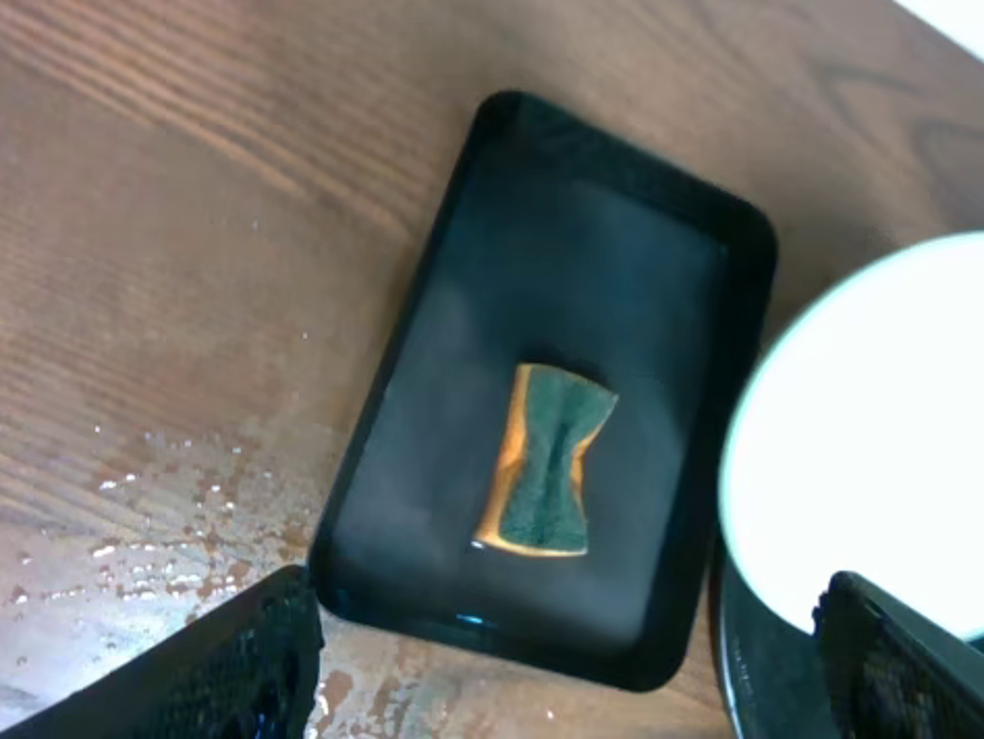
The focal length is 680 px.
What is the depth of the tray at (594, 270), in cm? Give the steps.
Physical span ≈ 27.7 cm
Opposite edges: (485, 651), (613, 138)
Span in the image = √((613 − 485)² + (651 − 138)²) = 529 px
Depth = focal length × physical span ÷ span in the image = 680 × 27.7 ÷ 529 = 35.6 cm
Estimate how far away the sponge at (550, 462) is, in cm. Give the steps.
Physical span ≈ 9.3 cm
Opposite edges: (527, 556), (572, 374)
Span in the image = √((572 − 527)² + (556 − 374)²) = 187 px
Depth = focal length × physical span ÷ span in the image = 680 × 9.3 ÷ 187 = 33.8 cm
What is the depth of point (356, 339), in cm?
34.1
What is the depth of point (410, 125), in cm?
36.8
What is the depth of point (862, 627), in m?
0.082
